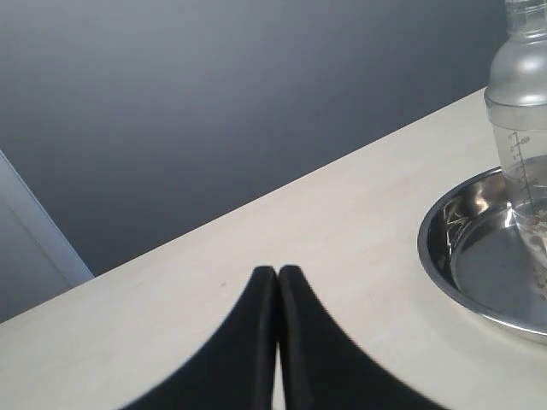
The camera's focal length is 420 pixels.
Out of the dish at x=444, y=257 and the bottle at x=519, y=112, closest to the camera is the bottle.
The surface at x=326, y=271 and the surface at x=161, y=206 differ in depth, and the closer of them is the surface at x=326, y=271.
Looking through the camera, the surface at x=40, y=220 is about 38.3 inches away.
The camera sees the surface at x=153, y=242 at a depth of 40.7 inches.
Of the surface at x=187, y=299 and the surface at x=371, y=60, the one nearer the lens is the surface at x=187, y=299.
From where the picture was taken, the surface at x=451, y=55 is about 38.8 inches away.
